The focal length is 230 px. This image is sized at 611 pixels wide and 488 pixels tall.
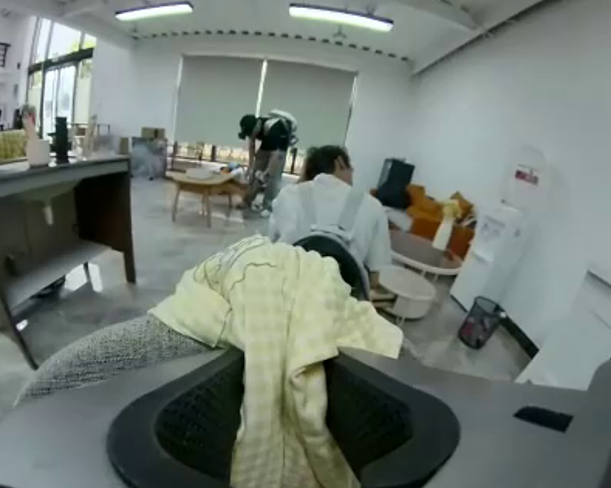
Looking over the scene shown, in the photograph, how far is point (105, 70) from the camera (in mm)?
3065

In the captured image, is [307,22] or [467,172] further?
[307,22]

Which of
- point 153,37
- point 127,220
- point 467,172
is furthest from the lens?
point 153,37

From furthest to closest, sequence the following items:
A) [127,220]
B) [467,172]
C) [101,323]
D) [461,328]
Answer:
[467,172]
[461,328]
[127,220]
[101,323]

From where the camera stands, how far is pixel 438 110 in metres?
2.901

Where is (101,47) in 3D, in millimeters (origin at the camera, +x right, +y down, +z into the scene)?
(-4088, -4122, 2821)

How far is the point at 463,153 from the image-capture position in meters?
2.398

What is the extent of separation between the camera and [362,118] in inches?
153.08

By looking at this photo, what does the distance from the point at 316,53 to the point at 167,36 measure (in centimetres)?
283.0

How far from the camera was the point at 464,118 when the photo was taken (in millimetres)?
2353

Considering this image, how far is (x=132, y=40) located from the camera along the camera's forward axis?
2.889m

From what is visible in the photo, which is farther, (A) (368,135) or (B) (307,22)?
(A) (368,135)

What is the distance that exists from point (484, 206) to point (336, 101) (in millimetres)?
3100

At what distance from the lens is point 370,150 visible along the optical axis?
4.095 meters

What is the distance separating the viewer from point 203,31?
9.820 feet

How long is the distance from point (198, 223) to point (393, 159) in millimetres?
3036

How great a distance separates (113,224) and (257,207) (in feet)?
6.881

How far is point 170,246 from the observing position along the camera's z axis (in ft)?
5.571

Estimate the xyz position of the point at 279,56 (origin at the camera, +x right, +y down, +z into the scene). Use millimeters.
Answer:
(-378, -3281, 3389)

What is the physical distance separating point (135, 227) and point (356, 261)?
207.3 centimetres

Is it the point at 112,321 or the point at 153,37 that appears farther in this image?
the point at 153,37

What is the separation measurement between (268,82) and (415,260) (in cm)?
401.3

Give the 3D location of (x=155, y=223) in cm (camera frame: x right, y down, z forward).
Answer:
(-145.8, -20.0, 200.1)
